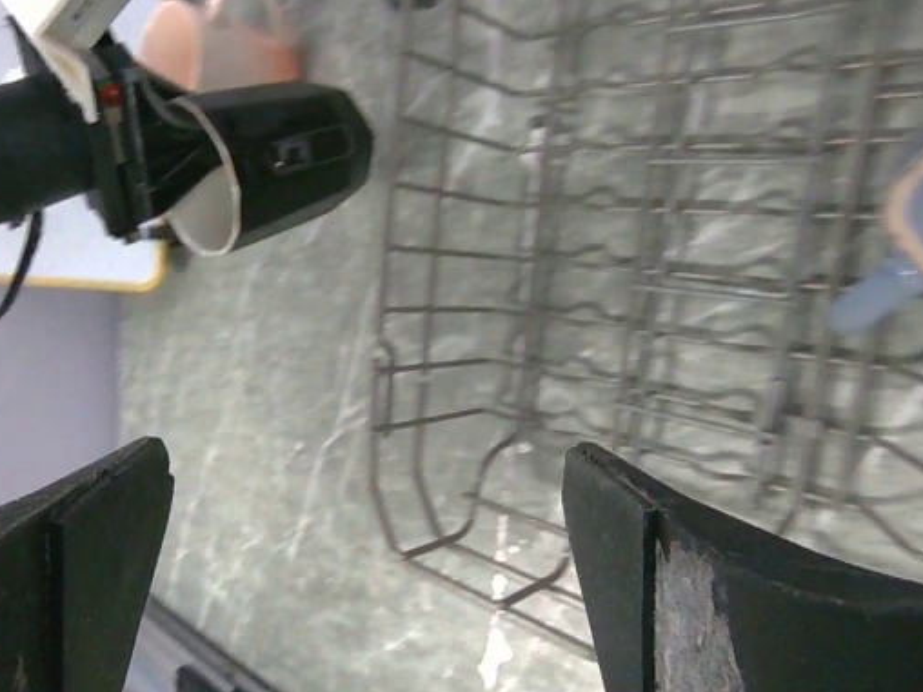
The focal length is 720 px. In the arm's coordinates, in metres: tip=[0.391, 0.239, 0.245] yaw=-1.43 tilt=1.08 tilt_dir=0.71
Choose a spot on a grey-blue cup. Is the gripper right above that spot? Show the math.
Grey-blue cup: at (922, 211)
Where the gripper would land: (764, 392)
Offset right in the picture ≈ 0.070 m
Offset up in the picture ≈ 0.059 m
Picture right, in the arm's axes = (cos(yaw), sin(yaw)) = (cos(-1.43), sin(-1.43)) = (0.140, -0.990)
Picture up, in the arm's axes = (-sin(yaw), cos(yaw)) = (0.990, 0.140)
Move = offset right × picture right + offset up × picture up = 0.070 × (0.140, -0.990) + 0.059 × (0.990, 0.140) = (0.068, -0.061) m
New position = tip + move = (0.391, 0.239) + (0.068, -0.061) = (0.459, 0.178) m
Distance to move = √(0.068² + (-0.061)²) = 0.091 m
Lined up (within 0.02 m)? 0.091 ≥ 0.02, so no
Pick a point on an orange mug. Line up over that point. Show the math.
Orange mug: at (204, 51)
Where the gripper would land: (764, 392)
Offset right in the picture ≈ -0.312 m
Offset up in the picture ≈ 0.209 m
Picture right, in the arm's axes = (cos(yaw), sin(yaw)) = (cos(-1.43), sin(-1.43)) = (0.140, -0.990)
Picture up, in the arm's axes = (-sin(yaw), cos(yaw)) = (0.990, 0.140)
Move = offset right × picture right + offset up × picture up = -0.312 × (0.140, -0.990) + 0.209 × (0.990, 0.140) = (0.163, 0.338) m
New position = tip + move = (0.391, 0.239) + (0.163, 0.338) = (0.554, 0.577) m
Distance to move = √(0.163² + 0.338²) = 0.375 m
Lined up before moving (within 0.02 m)? 0.375 ≥ 0.02, so no
